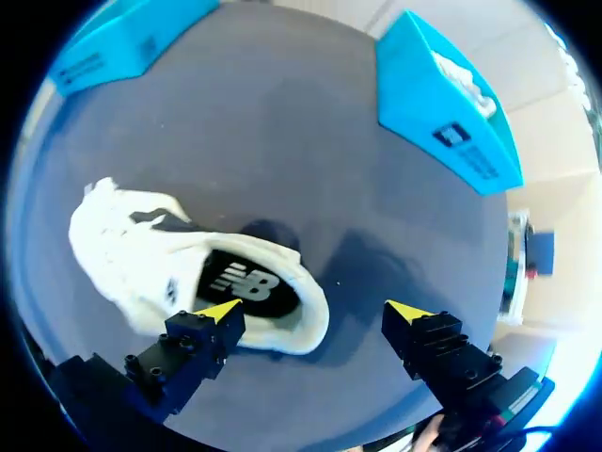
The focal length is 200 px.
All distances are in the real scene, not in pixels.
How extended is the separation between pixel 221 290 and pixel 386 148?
286 mm

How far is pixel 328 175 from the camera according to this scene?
23.7 cm

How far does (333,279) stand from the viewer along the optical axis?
0.764 ft

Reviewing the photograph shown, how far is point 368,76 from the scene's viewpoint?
0.899 feet

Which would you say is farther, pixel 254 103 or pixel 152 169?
pixel 254 103

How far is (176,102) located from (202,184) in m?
0.136

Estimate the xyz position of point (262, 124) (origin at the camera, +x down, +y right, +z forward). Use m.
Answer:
(-0.131, -0.063, 0.212)

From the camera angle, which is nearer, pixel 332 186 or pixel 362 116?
pixel 332 186

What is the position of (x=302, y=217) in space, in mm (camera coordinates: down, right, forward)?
(-17, -14, 224)

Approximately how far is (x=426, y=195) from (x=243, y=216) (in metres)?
0.284

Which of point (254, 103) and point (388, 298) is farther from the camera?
point (388, 298)

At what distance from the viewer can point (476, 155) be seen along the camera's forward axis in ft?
0.822

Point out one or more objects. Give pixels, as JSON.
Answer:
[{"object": "shoe", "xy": [180, 255]}]

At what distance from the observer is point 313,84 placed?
0.237m

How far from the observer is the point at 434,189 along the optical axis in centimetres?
30.2

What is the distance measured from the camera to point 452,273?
0.314m

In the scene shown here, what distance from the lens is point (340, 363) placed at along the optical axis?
231mm

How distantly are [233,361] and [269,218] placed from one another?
0.585 ft
